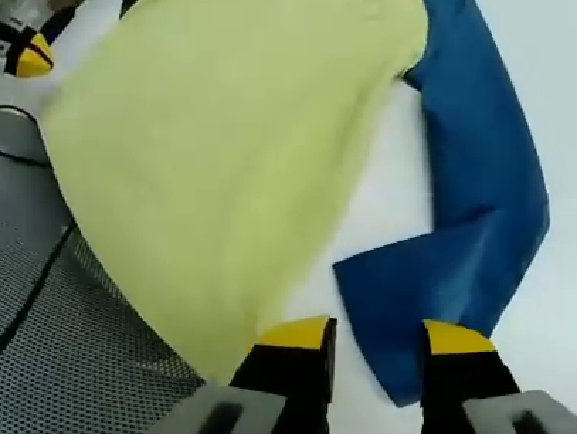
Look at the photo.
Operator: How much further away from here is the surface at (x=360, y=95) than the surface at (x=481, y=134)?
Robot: around 27mm
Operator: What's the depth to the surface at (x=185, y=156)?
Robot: around 192mm
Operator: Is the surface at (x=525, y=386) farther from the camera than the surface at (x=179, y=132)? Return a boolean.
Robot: false
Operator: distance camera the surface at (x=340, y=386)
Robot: around 138mm
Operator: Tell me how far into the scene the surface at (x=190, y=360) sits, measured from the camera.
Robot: around 155mm
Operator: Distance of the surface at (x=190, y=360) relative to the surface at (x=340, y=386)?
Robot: around 85mm
